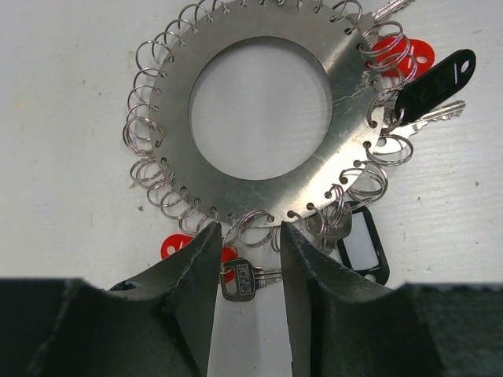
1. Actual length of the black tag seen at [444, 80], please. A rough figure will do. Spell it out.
Five centimetres
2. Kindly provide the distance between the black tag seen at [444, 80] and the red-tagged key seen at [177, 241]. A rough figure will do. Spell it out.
Seventeen centimetres
